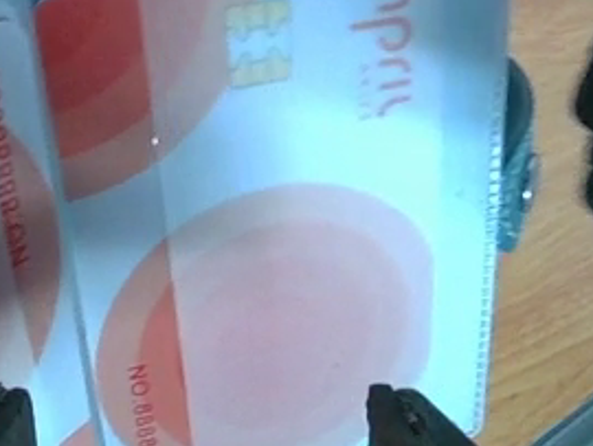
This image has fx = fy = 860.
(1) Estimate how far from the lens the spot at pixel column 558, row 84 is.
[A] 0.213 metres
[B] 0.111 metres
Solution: A
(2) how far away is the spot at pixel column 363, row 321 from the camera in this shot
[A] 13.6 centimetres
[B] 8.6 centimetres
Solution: A
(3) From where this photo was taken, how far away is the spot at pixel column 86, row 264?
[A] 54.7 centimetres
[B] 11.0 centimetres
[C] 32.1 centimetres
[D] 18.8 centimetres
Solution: B
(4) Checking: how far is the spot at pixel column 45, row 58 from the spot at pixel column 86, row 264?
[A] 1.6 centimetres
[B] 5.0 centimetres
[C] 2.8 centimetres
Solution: C
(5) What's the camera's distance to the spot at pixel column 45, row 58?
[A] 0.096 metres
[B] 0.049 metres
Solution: A
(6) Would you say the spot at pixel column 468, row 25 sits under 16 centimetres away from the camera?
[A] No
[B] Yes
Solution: B
